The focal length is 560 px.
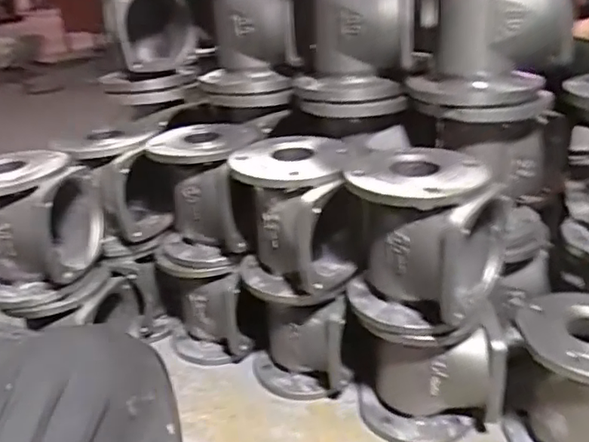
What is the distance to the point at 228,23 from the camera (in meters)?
0.910

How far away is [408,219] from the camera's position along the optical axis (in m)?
0.691

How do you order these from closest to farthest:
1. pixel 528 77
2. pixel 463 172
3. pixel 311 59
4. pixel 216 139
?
1. pixel 463 172
2. pixel 528 77
3. pixel 216 139
4. pixel 311 59

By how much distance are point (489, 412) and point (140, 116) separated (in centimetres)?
82.1

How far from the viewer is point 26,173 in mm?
816

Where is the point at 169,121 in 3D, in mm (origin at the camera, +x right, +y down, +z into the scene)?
(-237, -189, 1065)

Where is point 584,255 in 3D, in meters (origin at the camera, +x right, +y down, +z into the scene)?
(0.413, 0.049, 0.802)

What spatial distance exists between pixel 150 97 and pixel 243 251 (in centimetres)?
36.8

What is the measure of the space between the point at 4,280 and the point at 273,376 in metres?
0.456

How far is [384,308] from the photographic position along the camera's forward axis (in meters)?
0.758

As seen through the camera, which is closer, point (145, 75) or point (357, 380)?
point (357, 380)

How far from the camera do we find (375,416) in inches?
33.91

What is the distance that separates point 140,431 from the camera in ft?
1.102

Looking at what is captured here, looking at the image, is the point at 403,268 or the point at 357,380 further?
the point at 357,380

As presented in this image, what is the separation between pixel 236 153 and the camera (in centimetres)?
82.8

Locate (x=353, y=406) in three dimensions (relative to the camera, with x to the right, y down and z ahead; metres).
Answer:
(0.093, 0.295, 0.893)

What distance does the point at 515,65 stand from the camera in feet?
2.617

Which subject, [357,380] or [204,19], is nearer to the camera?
[357,380]

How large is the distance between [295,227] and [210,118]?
1.143 ft

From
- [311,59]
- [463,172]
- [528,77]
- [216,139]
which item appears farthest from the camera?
[311,59]

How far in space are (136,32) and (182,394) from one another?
0.683 m

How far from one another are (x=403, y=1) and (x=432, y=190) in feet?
1.065

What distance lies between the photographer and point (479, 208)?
63.5 cm
